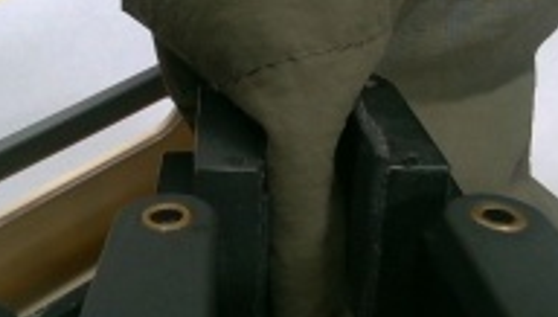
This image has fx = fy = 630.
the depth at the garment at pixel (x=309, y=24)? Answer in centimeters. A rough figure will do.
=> ~8 cm
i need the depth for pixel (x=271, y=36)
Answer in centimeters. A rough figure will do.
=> ~8 cm
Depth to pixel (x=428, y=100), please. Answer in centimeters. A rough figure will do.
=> ~12 cm
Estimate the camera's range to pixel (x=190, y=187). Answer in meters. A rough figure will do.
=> ~0.08 m
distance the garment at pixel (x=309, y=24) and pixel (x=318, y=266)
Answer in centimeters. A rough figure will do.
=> ~3 cm
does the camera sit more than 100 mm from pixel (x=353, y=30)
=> nope
